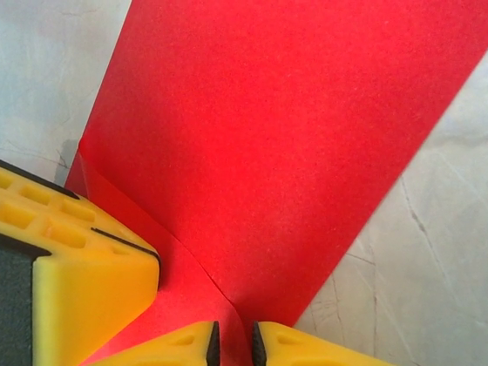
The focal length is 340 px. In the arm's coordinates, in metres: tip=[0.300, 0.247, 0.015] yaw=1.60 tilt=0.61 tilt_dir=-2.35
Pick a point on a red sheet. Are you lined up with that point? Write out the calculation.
Red sheet: at (258, 124)
Where the gripper would land if lowered vertically: (244, 332)
Error right in the picture ≈ 0.006 m
Error up in the picture ≈ 0.058 m
Picture right, in the arm's axes = (cos(yaw), sin(yaw)) = (cos(1.60), sin(1.60)) = (-0.029, 1.000)
Picture up, in the arm's axes = (-sin(yaw), cos(yaw)) = (-1.000, -0.029)
Move = error right * picture right + error up * picture up = 0.006 * (-0.029, 1.000) + 0.058 * (-1.000, -0.029) = (-0.058, 0.004) m
Goal = tip + move = (0.300, 0.247) + (-0.058, 0.004) = (0.242, 0.251) m
Length of the move = sqrt((-0.058)^2 + 0.004^2) = 0.058 m
Lined up (within 0.02 m)? 0.058 >= 0.02, so no
